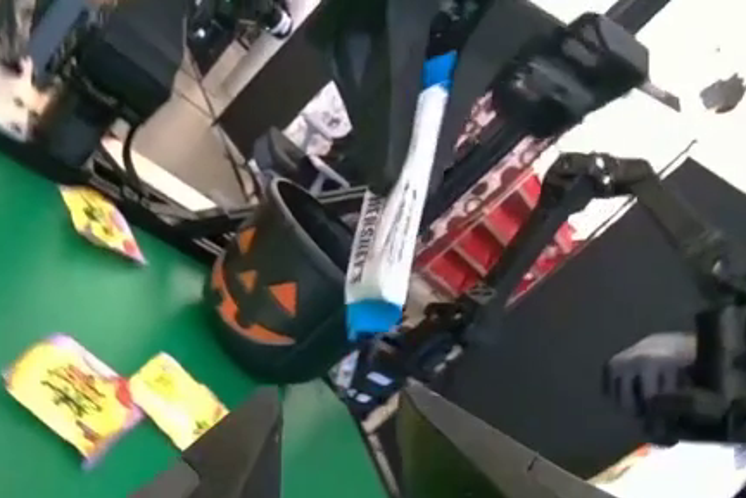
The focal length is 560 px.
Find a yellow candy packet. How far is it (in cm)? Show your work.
Location: (59, 381)
Edges: (29, 349), (118, 436)
Span in the image = sqrt((118 - 29)^2 + (436 - 349)^2) = 124 px
Actual span: about 7.5 cm
Depth = focal length * actual span / span in the image = 560 * 7.5 / 124 = 33.9 cm
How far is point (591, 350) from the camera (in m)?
2.034
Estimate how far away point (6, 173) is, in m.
0.460
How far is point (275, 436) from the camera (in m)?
0.089
